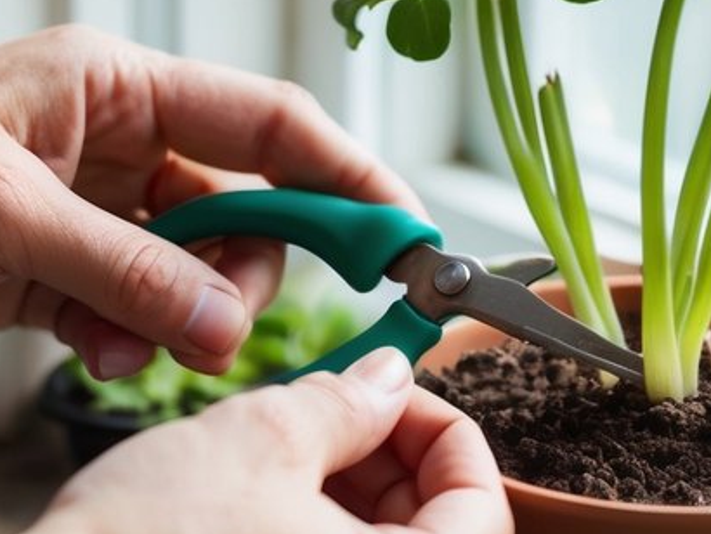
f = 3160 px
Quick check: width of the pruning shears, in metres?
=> 0.041 m.
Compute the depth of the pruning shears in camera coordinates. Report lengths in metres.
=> 0.793 m.
